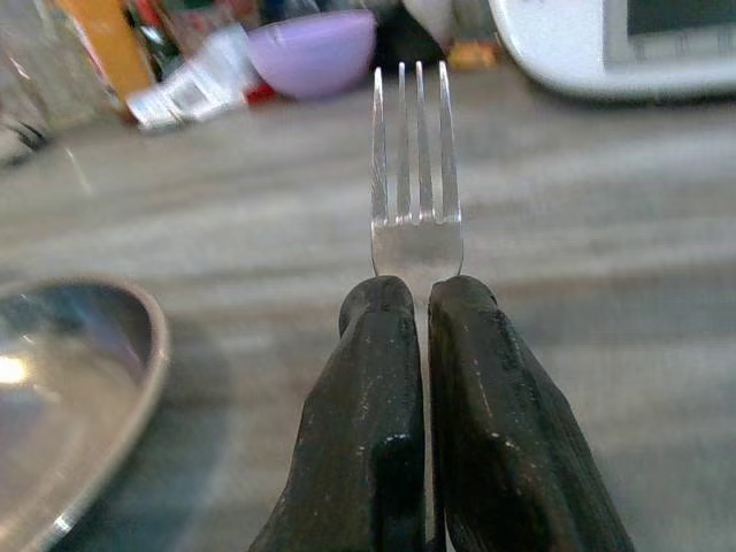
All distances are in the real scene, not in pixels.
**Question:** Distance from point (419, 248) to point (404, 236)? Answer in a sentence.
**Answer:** The distance from point (404, 236) to point (419, 248) is 0.6 cm.

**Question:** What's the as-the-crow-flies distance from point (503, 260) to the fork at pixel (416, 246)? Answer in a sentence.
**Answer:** The straight-line distance between point (503, 260) and the fork at pixel (416, 246) is 10.8 cm.

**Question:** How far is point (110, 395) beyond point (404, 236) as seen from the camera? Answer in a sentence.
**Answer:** The difference in camera distance, point (110, 395) minus point (404, 236), is 4.7 cm.

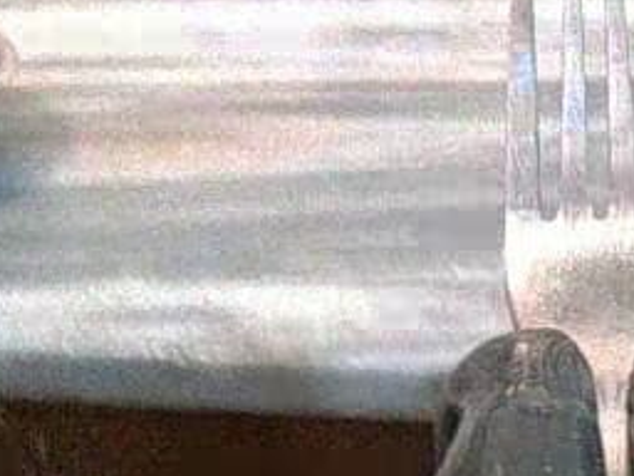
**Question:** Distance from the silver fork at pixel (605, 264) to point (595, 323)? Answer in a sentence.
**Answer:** The distance from point (595, 323) to the silver fork at pixel (605, 264) is 0.9 cm.

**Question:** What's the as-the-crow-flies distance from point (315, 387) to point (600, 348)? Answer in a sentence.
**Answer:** The straight-line distance between point (315, 387) and point (600, 348) is 15.1 cm.

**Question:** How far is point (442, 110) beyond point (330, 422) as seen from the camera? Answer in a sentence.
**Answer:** The difference in camera distance, point (442, 110) minus point (330, 422), is 13.4 cm.

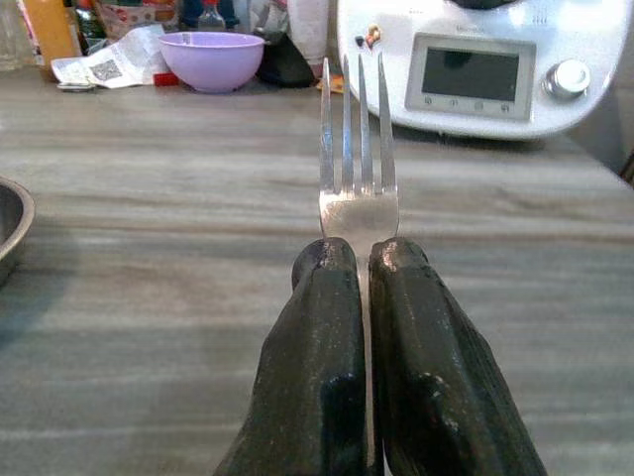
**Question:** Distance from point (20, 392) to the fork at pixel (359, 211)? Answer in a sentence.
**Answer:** The distance from the fork at pixel (359, 211) to point (20, 392) is 14.9 cm.

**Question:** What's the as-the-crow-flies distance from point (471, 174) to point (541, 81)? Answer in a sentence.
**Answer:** The straight-line distance between point (471, 174) and point (541, 81) is 13.3 cm.

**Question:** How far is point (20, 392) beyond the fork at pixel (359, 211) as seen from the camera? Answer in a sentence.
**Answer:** The difference in camera distance, point (20, 392) minus the fork at pixel (359, 211), is 3.7 cm.

